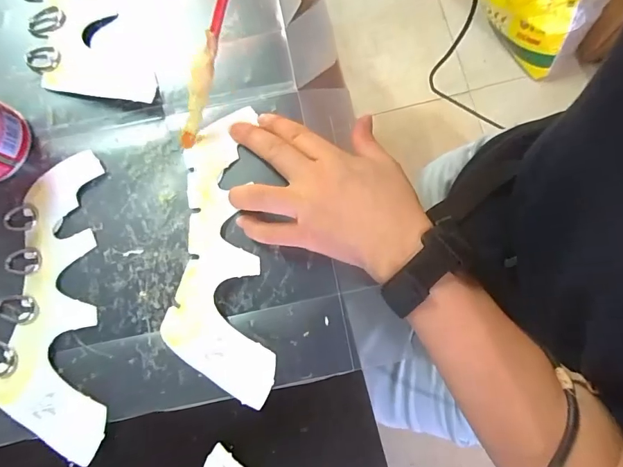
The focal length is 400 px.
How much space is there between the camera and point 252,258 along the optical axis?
301 millimetres

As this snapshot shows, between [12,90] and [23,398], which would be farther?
[12,90]

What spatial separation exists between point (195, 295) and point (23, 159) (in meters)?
0.178

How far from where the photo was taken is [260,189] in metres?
0.272

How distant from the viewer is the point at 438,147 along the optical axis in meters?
1.087

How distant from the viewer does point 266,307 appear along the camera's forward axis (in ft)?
0.966

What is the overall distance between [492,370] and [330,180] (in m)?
0.154

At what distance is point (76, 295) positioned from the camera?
309mm

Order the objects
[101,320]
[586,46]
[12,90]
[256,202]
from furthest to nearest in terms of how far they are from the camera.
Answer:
[586,46] > [12,90] > [101,320] > [256,202]

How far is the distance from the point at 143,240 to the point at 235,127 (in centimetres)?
10.9

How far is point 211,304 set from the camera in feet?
0.949

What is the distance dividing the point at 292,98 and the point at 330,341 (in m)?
0.191

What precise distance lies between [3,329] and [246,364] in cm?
18.1

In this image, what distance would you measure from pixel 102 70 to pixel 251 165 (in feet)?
0.471

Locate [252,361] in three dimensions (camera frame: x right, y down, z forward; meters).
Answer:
(-0.040, 0.089, 0.278)

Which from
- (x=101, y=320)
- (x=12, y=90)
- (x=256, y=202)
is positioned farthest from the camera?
(x=12, y=90)

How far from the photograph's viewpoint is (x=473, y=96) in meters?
1.119

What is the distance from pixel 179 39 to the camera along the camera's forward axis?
358 millimetres

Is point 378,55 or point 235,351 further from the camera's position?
point 378,55

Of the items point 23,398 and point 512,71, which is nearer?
point 23,398

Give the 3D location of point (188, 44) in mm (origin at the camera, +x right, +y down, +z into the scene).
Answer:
(-105, -162, 359)

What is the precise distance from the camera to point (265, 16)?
34.1 centimetres

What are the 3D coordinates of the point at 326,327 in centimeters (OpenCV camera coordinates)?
(1.1, 6.8, 28.6)
